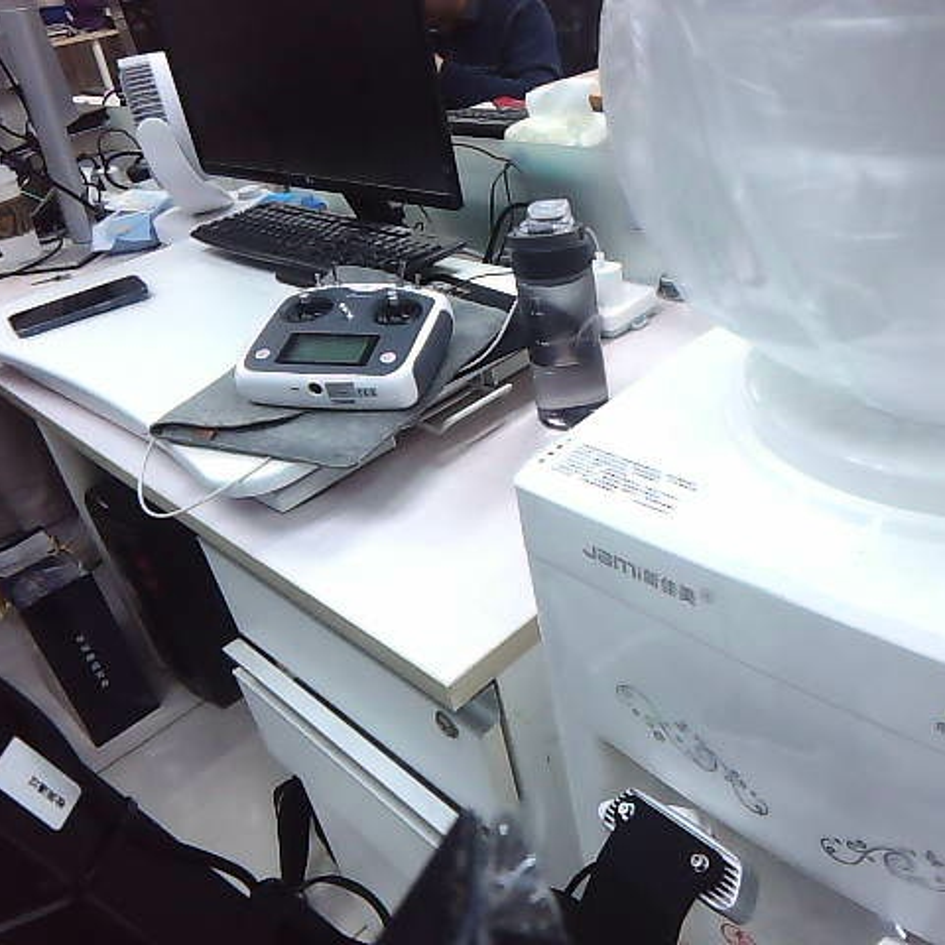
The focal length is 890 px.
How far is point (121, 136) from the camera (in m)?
1.923
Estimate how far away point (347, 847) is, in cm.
99.2
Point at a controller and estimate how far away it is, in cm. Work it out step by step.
Pixel: (347, 349)
Edges: (254, 340), (447, 351)
Size in the image = sqrt((447 - 254)^2 + (351 - 340)^2) = 193 px
Physical size ≈ 17.3 cm
Depth = focal length * physical size / size in the image = 890 * 17.3 / 193 = 79.8 cm
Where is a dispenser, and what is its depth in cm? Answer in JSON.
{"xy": [808, 591], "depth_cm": 31.8}
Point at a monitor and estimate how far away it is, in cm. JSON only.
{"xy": [315, 89], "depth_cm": 105.9}
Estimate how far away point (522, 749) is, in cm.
65.7
